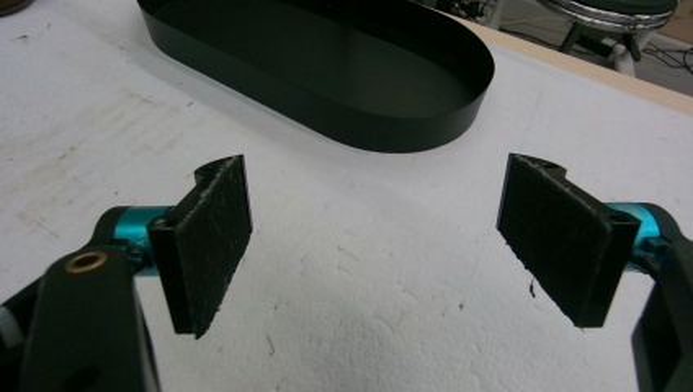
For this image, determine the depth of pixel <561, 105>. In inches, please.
I'd say 10.9 inches.
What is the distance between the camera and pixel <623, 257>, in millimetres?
Pixel <623, 257> sits about 74 millimetres away.
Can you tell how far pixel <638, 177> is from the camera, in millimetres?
The depth is 232 millimetres.
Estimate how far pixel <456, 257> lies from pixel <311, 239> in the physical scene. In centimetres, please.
Estimated: 7.6 centimetres.
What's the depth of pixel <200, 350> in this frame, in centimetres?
14.6 centimetres or so.
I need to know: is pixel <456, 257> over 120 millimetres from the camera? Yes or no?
Yes.
